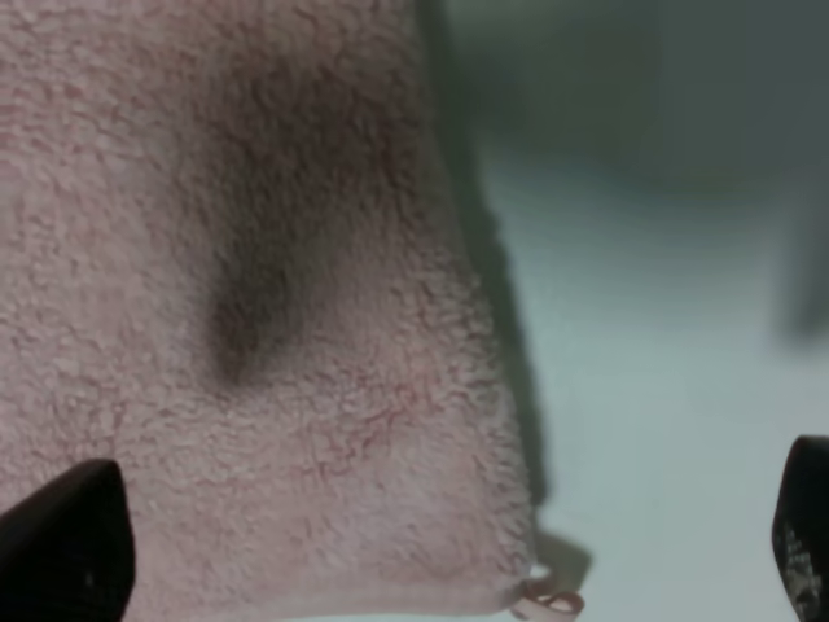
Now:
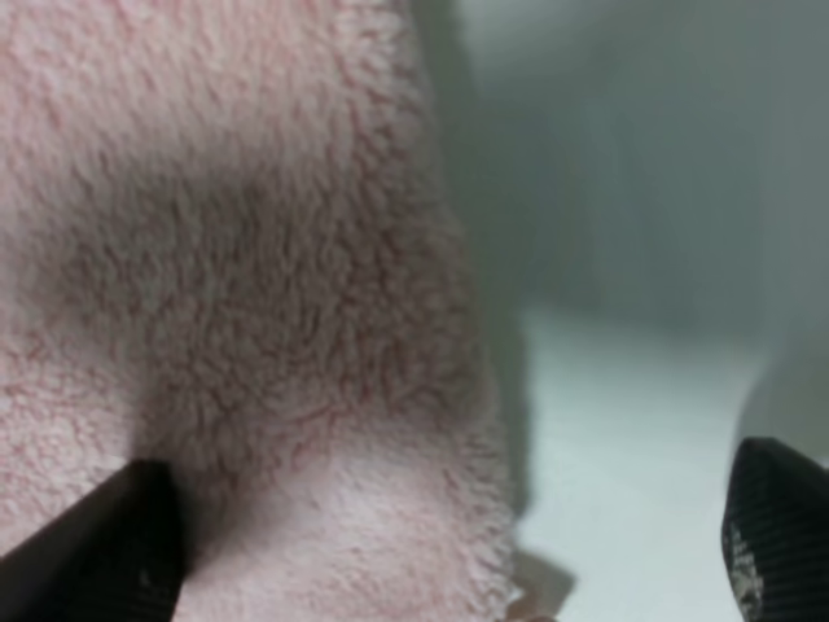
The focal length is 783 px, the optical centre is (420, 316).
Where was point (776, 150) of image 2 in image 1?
[698, 211]
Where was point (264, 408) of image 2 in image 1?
[342, 412]
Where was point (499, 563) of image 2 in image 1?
[520, 532]
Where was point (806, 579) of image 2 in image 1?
on the gripper
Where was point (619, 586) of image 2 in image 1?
[625, 563]
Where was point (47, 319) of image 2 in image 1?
[192, 354]
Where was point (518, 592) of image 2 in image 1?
[541, 569]
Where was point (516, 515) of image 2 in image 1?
[534, 499]
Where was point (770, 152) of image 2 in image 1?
[693, 213]
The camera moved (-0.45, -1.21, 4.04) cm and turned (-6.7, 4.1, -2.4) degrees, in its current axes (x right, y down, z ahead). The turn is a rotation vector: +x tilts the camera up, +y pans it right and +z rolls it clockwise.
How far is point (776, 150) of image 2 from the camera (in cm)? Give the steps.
Match in image 1: (698, 211)
Lens distortion: small
Without the rotation = (698, 211) rotated by (6.7, -4.1, 2.4) degrees = (648, 130)
Shift in x = 648 − 776 = -128 px
Pixels from centre = 648 − 420 = 228 px
Depth = (focal length × move right − pixels from centre × move ahead) ÷ shift = (783 × (-0.45) − 228 × 4.04) ÷ (-128) = (-352.35 − 921.12) ÷ (-128) = -1273.47 ÷ (-128) = 9.9 cm
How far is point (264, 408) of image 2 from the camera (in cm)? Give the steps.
Match in image 1: (342, 412)
Lens distortion: small
Without the rotation = (342, 412) rotated by (6.7, -4.1, 2.4) degrees = (284, 316)
Shift in y = 316 − 408 = -92 px
Pixels from centre = 316 − 316 = 0 px
Depth = (focal length × move down − pixels from centre × move ahead) ÷ shift = (783 × (-1.21) − 0 × 4.04) ÷ (-92) = (-947.43 − 0) ÷ (-92) = -947.43 ÷ (-92) = 10.3 cm
